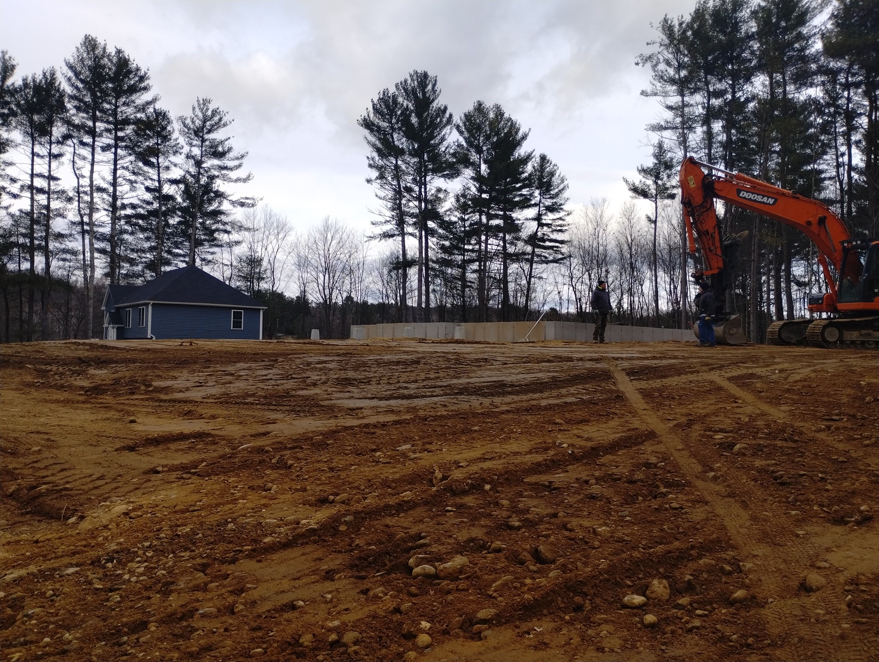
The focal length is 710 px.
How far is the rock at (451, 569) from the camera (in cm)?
397.5
